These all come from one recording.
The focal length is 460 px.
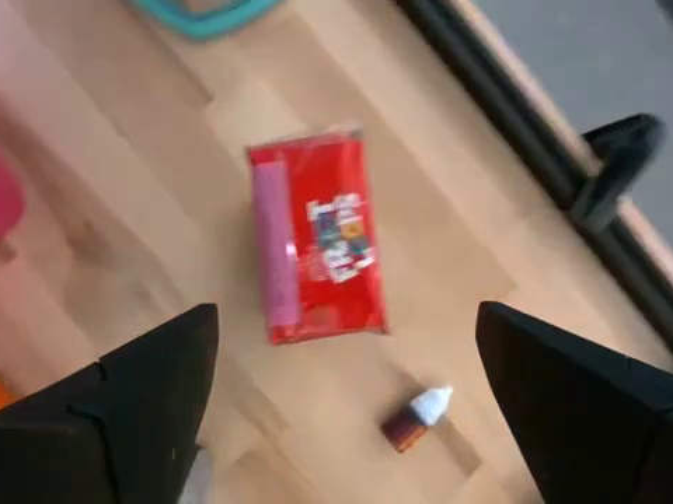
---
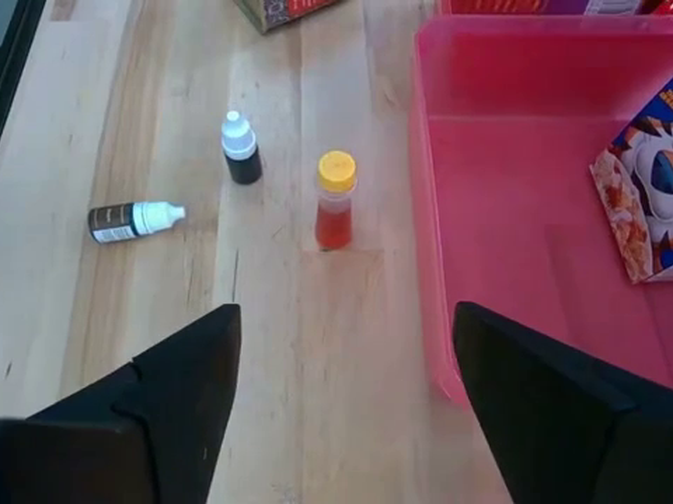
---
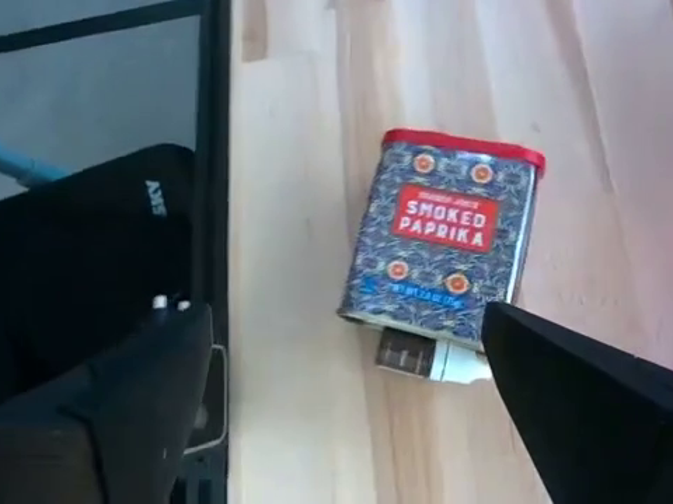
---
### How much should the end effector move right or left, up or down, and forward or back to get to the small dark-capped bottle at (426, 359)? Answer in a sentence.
I'd say 3.6 cm right, 5.5 cm down and 6.7 cm forward.

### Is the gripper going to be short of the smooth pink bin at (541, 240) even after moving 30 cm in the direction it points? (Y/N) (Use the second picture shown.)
N

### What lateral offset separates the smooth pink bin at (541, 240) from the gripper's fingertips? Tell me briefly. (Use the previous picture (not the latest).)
For the smooth pink bin at (541, 240): 11.1 cm right.

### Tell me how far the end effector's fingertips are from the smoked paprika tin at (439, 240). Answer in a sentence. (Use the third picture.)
I'd put it at 7.8 cm.

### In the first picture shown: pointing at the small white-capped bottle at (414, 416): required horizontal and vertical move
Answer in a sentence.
I'd say 4.7 cm right and 12.9 cm down.

